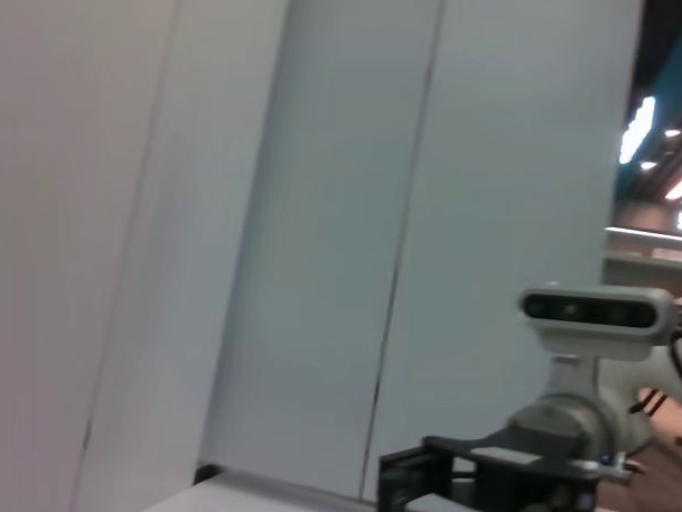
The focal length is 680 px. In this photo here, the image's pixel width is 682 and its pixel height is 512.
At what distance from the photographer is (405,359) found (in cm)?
104.9

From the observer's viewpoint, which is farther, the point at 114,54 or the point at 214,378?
the point at 214,378

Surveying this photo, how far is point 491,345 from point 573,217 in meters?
0.23

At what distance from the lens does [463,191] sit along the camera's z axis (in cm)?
105.2

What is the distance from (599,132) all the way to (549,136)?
0.231 ft

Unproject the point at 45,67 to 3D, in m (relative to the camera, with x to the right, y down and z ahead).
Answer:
(-0.283, -0.181, 0.659)

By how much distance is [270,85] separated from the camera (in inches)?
44.81

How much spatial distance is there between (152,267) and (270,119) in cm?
37.3

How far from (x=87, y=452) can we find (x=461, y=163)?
0.66 m

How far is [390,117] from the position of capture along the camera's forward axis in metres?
1.09

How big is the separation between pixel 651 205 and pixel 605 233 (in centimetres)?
414.4

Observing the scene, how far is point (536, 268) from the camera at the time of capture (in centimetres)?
101.9

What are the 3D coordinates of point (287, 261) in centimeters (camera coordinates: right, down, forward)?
(-8.8, 0.9, 111.1)

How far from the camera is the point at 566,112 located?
1.03 metres

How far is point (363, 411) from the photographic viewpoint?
3.456ft

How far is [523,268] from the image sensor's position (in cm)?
102.3

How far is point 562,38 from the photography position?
1.04 meters

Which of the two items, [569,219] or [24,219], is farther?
[569,219]

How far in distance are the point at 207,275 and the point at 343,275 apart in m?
0.21

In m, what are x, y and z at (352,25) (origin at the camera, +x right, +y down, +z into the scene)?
(0.018, -0.377, 1.118)
